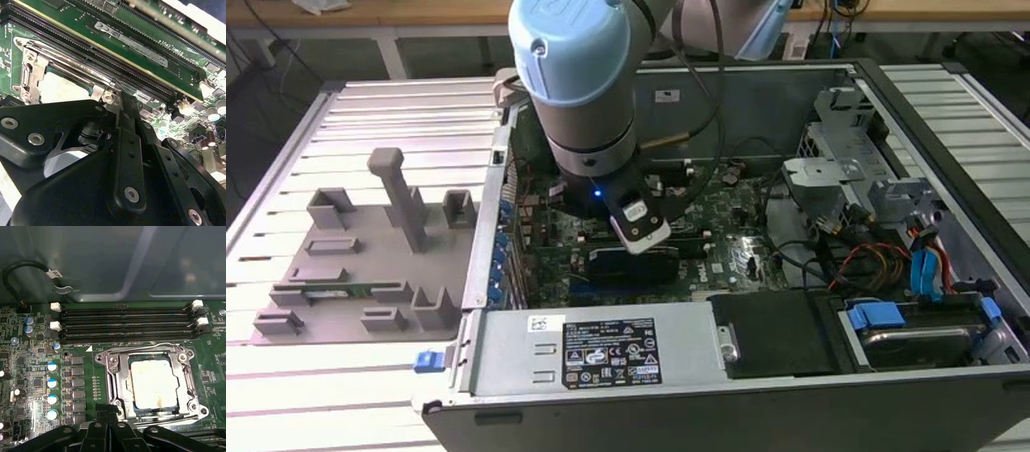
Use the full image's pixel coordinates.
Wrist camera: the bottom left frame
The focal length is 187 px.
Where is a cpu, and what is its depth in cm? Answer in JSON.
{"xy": [153, 383], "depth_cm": 17.2}
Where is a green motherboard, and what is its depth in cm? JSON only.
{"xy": [21, 367], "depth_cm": 17.6}
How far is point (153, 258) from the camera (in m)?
0.153
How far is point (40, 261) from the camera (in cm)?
15.1
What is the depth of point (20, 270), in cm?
15.2
